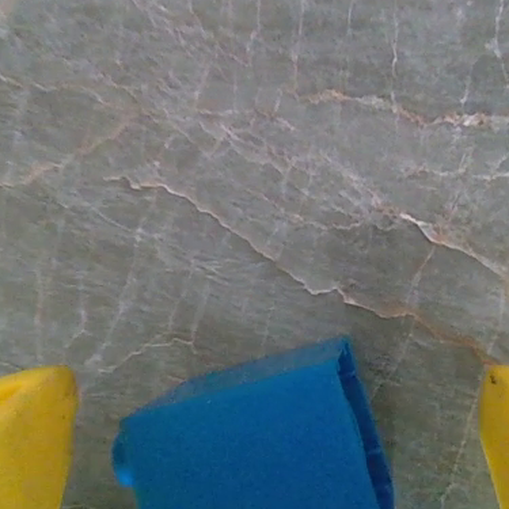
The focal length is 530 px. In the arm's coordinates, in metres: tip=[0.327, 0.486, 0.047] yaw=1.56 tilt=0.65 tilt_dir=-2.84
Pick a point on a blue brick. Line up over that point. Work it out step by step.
Blue brick: at (258, 440)
Going straight down, the gripper lands at: (279, 392)
Gap right in the image ~ -0.002 m
Gap up in the image ~ -0.006 m
Image right, in the arm's axes = (cos(yaw), sin(yaw)) = (cos(1.56), sin(1.56)) = (0.011, 1.000)
Image up, in the arm's axes = (-sin(yaw), cos(yaw)) = (-1.000, 0.011)
Move = gap right * image right + gap up * image up = -0.002 * (0.011, 1.000) + (-0.006) * (-1.000, 0.011) = (0.006, -0.002) m
Target = tip + move = (0.327, 0.486) + (0.006, -0.002) = (0.333, 0.484) m
Distance to move = sqrt(0.006**2 + (-0.002)**2) = 0.006 m
Lined up already (within 0.02 m)? 0.006 < 0.02, so yes
